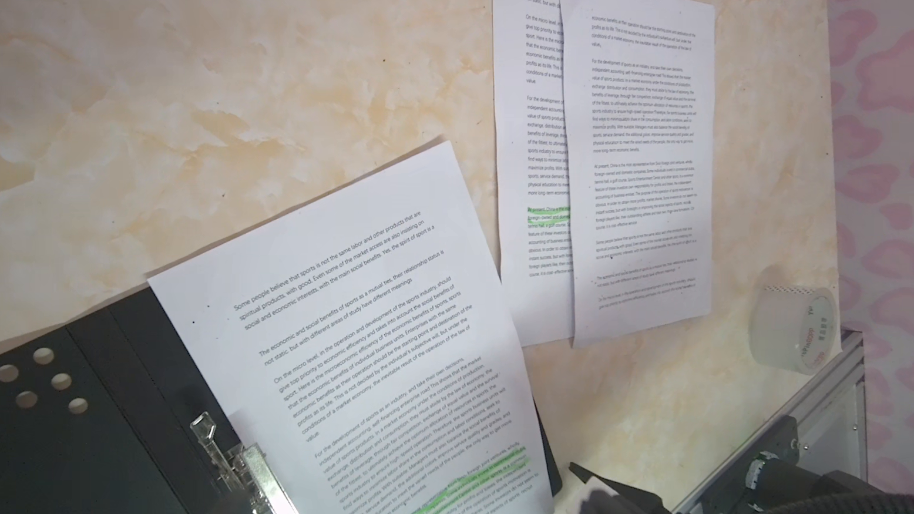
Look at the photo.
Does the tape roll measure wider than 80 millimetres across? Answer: Yes
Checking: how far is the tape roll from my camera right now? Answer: 456 millimetres
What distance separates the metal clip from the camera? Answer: 250 millimetres
